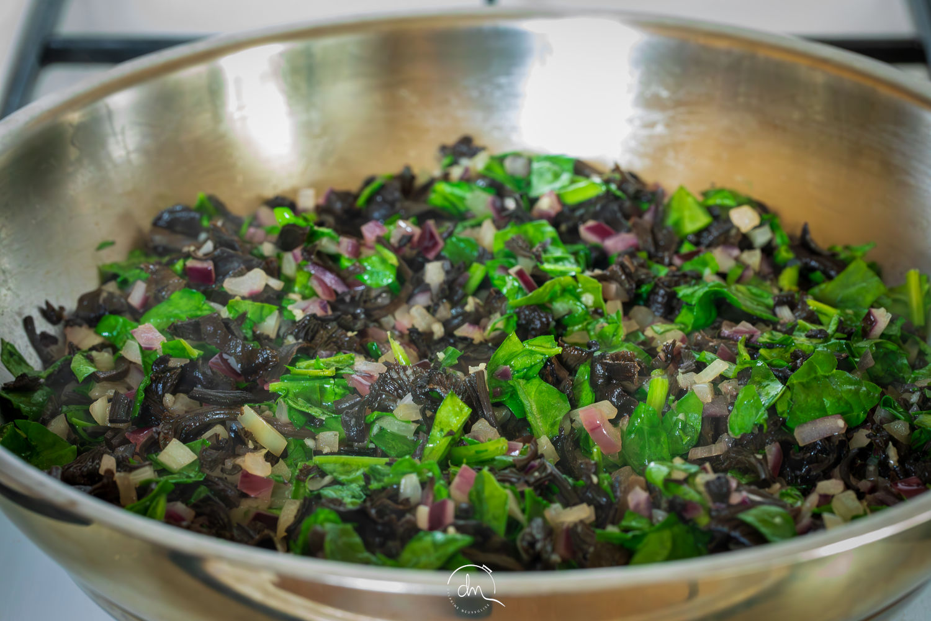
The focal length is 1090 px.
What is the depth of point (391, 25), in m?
0.401
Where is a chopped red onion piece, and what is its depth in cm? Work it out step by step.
Location: (819, 429)
Opposite edges: (795, 436), (845, 421)
Apparent span = √((845 - 795)² + (436 - 421)²) = 52 px
Physical span ≈ 1.4 cm
Depth = focal length · physical span / apparent span = 1090 · 1.4 / 52 = 29.3 cm
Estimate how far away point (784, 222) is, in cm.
39.3
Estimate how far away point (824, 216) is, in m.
0.383
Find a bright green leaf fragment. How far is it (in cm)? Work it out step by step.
Location: (715, 292)
Opposite edges: (683, 307), (772, 299)
Apparent span = √((772 - 683)² + (307 - 299)²) = 89 px
Physical span ≈ 2.8 cm
Depth = focal length · physical span / apparent span = 1090 · 2.8 / 89 = 34.3 cm
